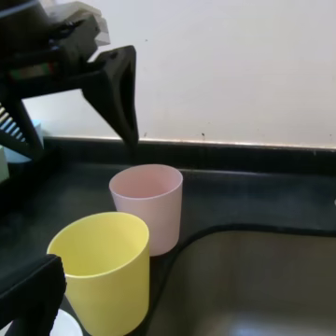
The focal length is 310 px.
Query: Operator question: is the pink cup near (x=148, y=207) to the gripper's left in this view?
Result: Yes
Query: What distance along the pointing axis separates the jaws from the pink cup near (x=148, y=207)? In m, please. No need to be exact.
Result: Approximately 0.17 metres.
